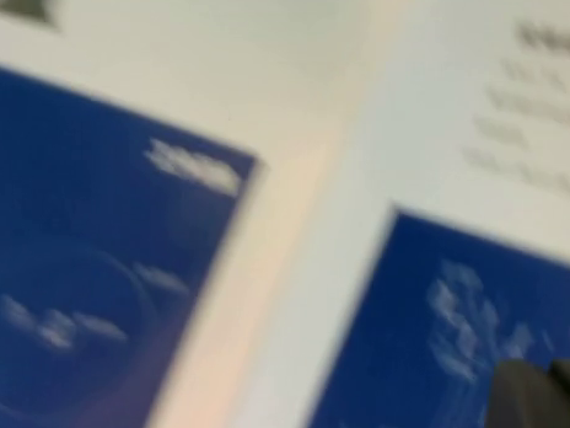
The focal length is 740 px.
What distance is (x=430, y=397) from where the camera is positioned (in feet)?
0.593

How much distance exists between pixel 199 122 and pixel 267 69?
0.073 ft

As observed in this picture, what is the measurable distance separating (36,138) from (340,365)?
101 mm

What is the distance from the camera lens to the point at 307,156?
19.0cm

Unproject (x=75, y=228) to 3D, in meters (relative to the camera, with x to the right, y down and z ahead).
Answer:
(-0.056, 0.004, 0.198)

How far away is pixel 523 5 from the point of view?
181 millimetres

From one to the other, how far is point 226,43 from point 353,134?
1.62 inches

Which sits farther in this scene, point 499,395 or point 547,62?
point 547,62

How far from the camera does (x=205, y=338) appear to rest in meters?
0.193

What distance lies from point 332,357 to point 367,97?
0.065 m

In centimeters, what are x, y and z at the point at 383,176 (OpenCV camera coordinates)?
(2.4, -0.9, 18.6)

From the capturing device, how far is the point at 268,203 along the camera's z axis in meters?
0.191

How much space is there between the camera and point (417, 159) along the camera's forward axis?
0.604 ft

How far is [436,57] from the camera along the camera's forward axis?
185mm

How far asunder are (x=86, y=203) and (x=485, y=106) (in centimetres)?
10.5

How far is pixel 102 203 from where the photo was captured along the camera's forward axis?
19.7 centimetres

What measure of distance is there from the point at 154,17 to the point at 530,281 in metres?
0.115

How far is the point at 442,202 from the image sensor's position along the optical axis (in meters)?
0.182

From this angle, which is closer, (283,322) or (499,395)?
(499,395)

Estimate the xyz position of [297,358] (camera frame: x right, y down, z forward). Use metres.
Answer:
(0.003, 0.036, 0.187)
